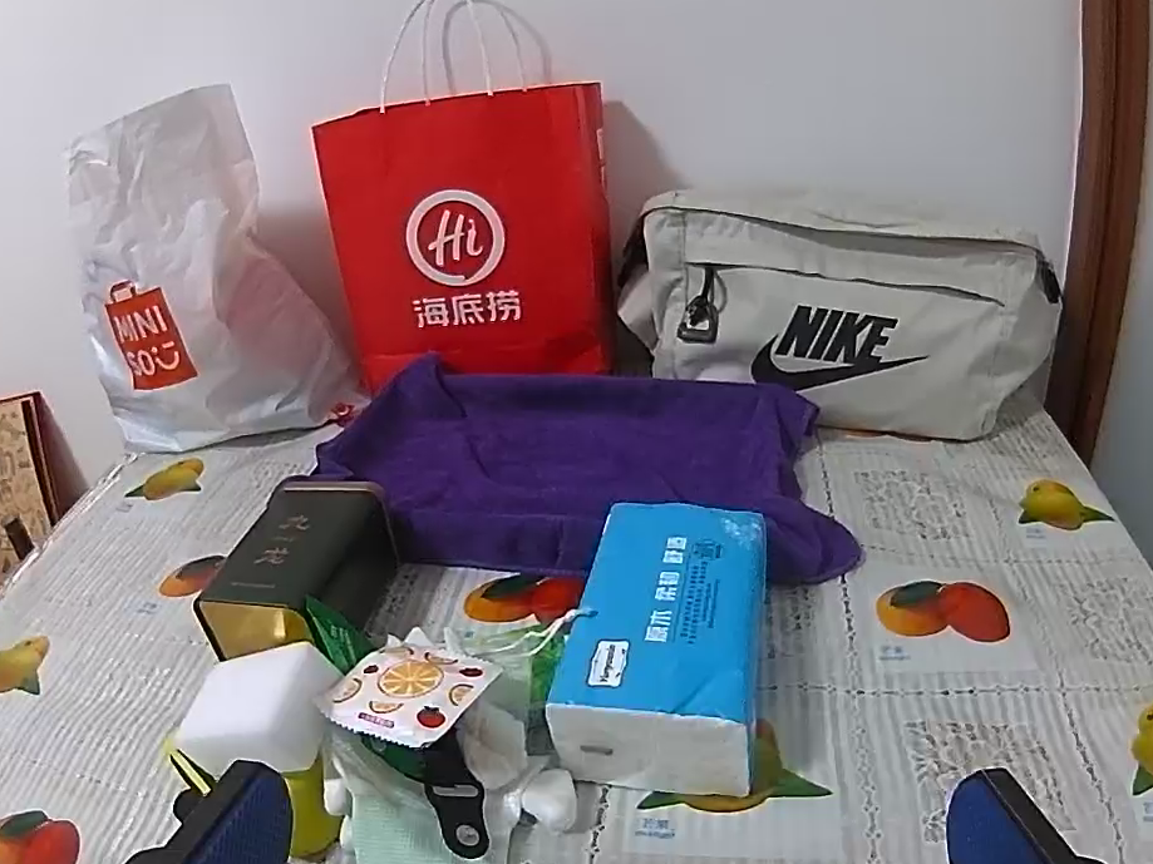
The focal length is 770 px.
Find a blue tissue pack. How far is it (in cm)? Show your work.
Location: (656, 677)
Opposite edges: (568, 640), (758, 653)
Size in the image = √((758 − 568)² + (653 − 640)²) = 190 px
Physical size ≈ 8.7 cm
Distance = focal length × physical size / size in the image = 770 × 8.7 / 190 = 35.3 cm
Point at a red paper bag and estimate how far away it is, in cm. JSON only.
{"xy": [468, 218], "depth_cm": 58.6}
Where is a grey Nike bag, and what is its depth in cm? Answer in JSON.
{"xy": [907, 320], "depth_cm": 56.2}
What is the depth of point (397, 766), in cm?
31.3
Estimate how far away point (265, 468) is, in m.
0.621
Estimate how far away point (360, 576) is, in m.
0.440
